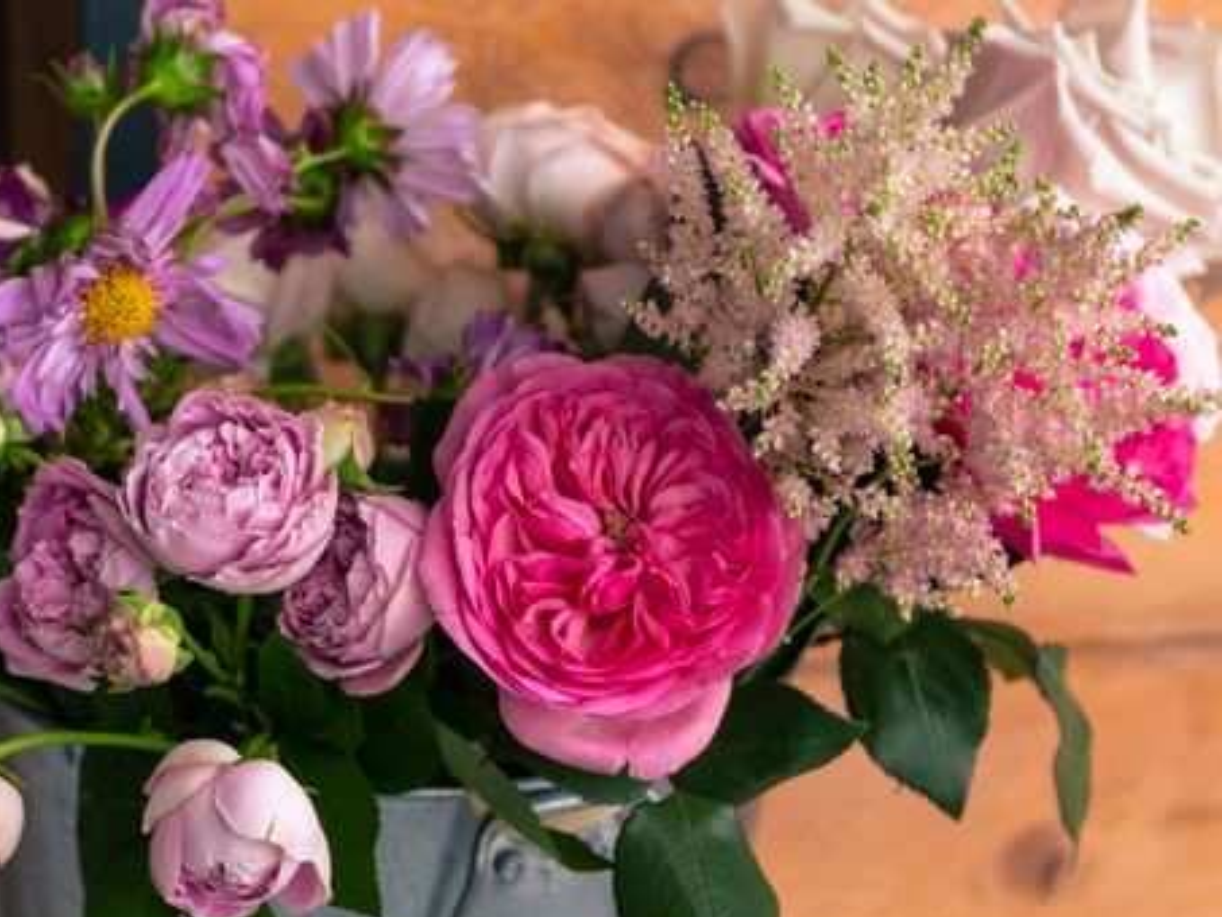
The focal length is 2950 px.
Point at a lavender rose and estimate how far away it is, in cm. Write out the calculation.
Pixel: (63, 578)
Edges: (41, 678), (87, 470)
Span in pixels = sqrt((87 - 41)^2 + (678 - 470)^2) = 213 px
Actual span: about 4.8 cm
Distance = focal length * actual span / span in pixels = 2950 * 4.8 / 213 = 66.5 cm
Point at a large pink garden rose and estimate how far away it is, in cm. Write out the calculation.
Pixel: (605, 559)
Edges: (540, 354), (675, 770)
Span in pixels = sqrt((675 - 540)^2 + (770 - 354)^2) = 437 px
Actual span: about 9.8 cm
Distance = focal length * actual span / span in pixels = 2950 * 9.8 / 437 = 66.2 cm
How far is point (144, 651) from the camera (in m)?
0.634
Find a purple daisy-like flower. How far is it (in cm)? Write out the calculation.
Pixel: (117, 308)
Edges: (14, 381), (214, 257)
Span in pixels = sqrt((214 - 14)^2 + (381 - 257)^2) = 235 px
Actual span: about 5.6 cm
Distance = focal length * actual span / span in pixels = 2950 * 5.6 / 235 = 70.3 cm
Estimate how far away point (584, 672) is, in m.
0.653
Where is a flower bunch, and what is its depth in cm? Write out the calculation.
Pixel: (913, 327)
Edges: (675, 101), (1177, 521)
Span in pixels = sqrt((1177 - 675)^2 + (521 - 101)^2) = 655 px
Actual span: about 14.3 cm
Distance = focal length * actual span / span in pixels = 2950 * 14.3 / 655 = 64.4 cm
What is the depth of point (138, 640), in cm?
63.3
